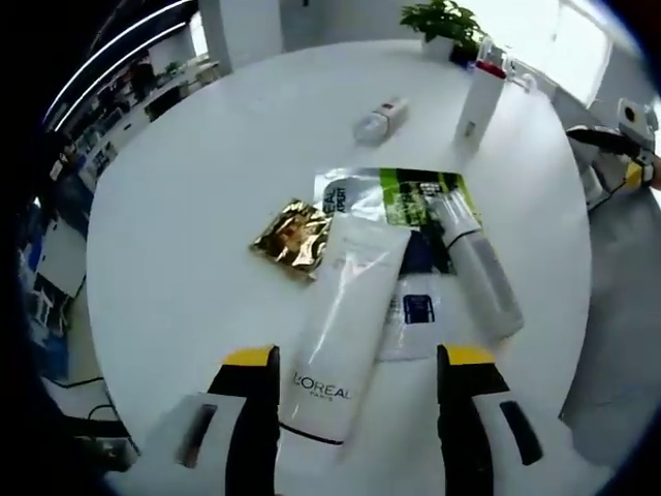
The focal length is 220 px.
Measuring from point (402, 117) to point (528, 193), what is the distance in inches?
8.10

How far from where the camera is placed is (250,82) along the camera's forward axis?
42.2 centimetres

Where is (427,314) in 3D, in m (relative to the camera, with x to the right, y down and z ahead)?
(0.054, 0.043, 0.146)

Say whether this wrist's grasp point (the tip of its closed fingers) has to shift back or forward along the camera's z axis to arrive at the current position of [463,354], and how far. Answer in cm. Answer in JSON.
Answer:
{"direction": "back", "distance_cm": 3.7}

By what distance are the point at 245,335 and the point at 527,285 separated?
249 mm

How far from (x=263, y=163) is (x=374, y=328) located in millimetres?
216

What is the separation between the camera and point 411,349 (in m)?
0.137

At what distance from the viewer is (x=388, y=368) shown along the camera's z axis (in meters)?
0.133

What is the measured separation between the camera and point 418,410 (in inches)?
4.63

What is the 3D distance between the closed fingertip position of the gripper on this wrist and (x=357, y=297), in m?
0.027

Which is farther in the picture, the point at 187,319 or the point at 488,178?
the point at 488,178

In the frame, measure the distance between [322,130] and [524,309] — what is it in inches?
12.18

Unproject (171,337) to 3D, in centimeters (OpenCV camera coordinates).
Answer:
(-16.0, 7.3, 13.5)

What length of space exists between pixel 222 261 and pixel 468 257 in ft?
0.653

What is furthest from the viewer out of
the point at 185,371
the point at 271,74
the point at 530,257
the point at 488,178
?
the point at 271,74

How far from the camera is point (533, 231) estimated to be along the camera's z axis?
0.185 m

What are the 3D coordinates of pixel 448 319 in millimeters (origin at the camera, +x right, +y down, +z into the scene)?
(72, 48, 147)

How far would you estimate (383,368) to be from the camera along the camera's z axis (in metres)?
0.133

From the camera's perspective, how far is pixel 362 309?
0.128m

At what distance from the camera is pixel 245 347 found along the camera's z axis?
0.137 metres

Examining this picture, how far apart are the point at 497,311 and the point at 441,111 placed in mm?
348

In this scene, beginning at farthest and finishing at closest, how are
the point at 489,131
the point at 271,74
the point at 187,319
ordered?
the point at 271,74 > the point at 489,131 > the point at 187,319

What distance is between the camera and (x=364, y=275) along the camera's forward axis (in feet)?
0.458

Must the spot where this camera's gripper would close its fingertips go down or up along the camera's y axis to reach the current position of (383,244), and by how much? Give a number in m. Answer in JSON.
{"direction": "up", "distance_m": 0.058}

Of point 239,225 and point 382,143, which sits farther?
point 382,143

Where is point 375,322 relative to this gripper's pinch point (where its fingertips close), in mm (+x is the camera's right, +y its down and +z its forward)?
(17, -9, 5)

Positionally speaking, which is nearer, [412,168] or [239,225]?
[239,225]
